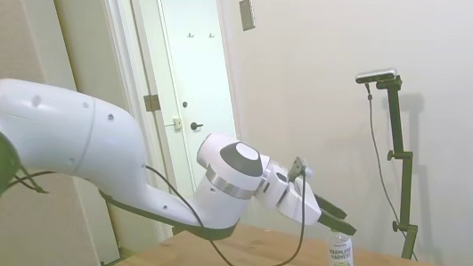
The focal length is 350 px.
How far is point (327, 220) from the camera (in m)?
0.701
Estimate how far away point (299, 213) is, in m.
0.648
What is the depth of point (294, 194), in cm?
64.7
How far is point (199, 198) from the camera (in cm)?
62.4
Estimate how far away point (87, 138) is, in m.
0.441
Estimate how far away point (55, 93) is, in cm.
43.2
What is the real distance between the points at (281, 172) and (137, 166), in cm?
28.7
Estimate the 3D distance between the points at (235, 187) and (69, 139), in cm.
26.1
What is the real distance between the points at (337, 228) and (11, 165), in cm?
54.9
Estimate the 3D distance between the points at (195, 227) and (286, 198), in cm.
17.2
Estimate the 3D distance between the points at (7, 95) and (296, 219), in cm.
46.4
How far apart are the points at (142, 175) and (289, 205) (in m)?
0.264
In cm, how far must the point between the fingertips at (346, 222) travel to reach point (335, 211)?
4.2
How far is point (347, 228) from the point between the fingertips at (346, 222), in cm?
4.5
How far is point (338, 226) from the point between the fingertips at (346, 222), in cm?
5.6
